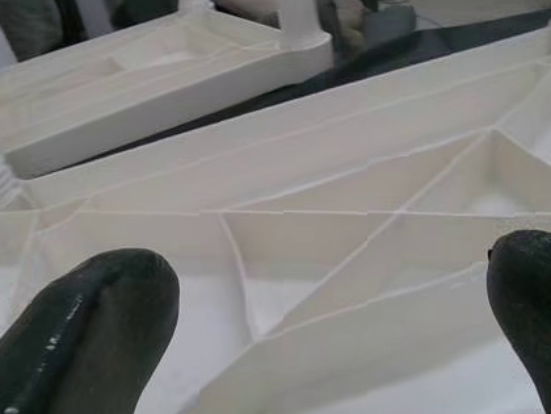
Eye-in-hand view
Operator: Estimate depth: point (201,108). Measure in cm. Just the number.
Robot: 50.0
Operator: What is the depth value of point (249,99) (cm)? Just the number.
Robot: 51.6
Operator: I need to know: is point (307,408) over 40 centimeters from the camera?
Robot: no
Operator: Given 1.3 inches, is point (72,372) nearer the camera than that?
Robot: no
